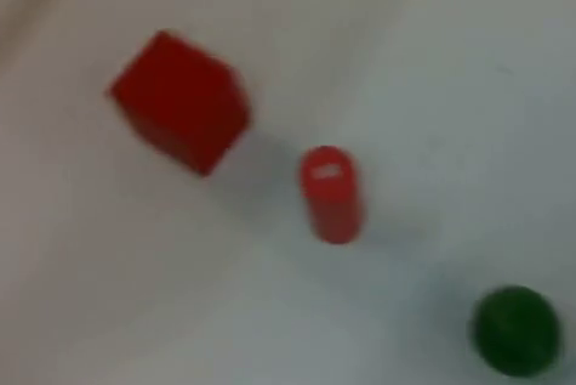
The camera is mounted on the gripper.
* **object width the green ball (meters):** 0.045
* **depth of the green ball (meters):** 0.352
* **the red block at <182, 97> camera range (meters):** 0.380
